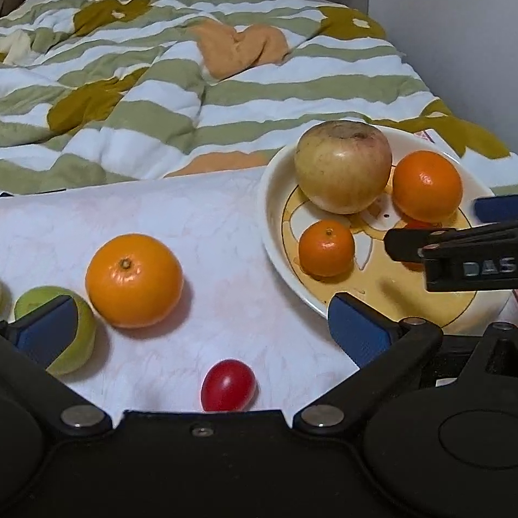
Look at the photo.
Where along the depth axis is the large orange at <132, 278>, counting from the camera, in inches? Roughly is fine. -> The depth is 9 inches.
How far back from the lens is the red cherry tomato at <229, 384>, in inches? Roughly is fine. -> Somewhere near 8 inches.
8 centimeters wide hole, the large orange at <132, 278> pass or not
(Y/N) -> Y
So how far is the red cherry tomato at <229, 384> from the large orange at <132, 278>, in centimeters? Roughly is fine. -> Around 8 centimeters, point to point.
